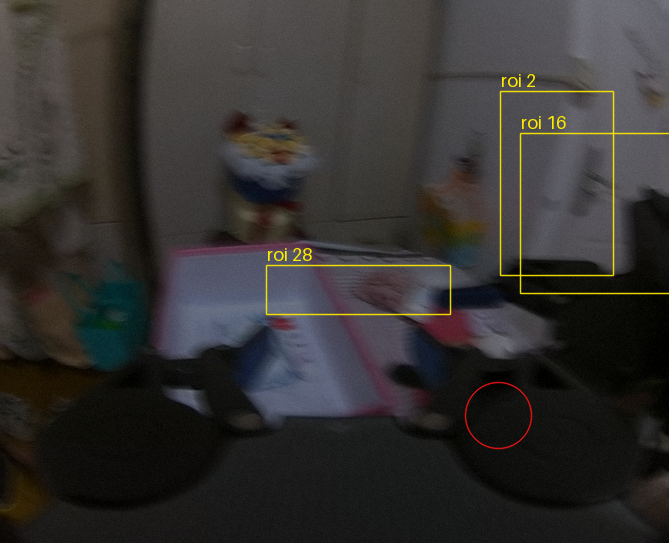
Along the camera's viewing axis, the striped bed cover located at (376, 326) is 49.6 centimetres out.
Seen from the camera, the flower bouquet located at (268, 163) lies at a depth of 76.5 centimetres.
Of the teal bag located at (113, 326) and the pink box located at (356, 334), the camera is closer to the pink box.
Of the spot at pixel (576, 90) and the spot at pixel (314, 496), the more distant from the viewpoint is the spot at pixel (576, 90).
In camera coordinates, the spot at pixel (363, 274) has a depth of 62.2 centimetres.
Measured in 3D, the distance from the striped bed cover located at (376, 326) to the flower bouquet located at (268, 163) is 50.6 centimetres.
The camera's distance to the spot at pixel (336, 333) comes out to 37.0 centimetres.
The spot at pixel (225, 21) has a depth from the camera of 72.6 centimetres.
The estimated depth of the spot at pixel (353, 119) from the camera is 107.2 centimetres.
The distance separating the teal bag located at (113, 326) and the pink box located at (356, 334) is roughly 90.1 centimetres.
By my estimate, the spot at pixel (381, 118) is 111.0 centimetres from the camera.
